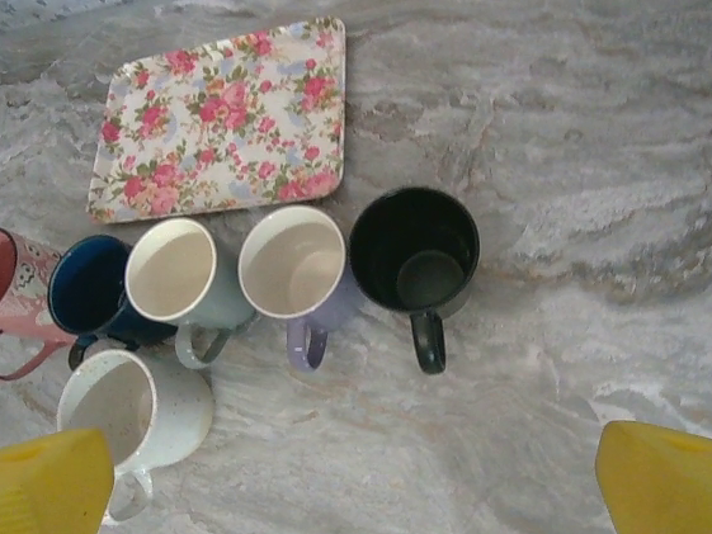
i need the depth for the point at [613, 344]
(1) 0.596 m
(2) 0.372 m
(2) 0.372 m
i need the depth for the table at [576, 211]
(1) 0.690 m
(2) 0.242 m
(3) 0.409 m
(3) 0.409 m
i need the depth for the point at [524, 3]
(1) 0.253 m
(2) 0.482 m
(2) 0.482 m
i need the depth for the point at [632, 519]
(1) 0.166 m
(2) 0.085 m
(2) 0.085 m
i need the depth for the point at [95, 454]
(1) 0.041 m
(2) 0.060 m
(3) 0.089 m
(3) 0.089 m
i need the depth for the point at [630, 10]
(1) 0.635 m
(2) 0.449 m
(2) 0.449 m
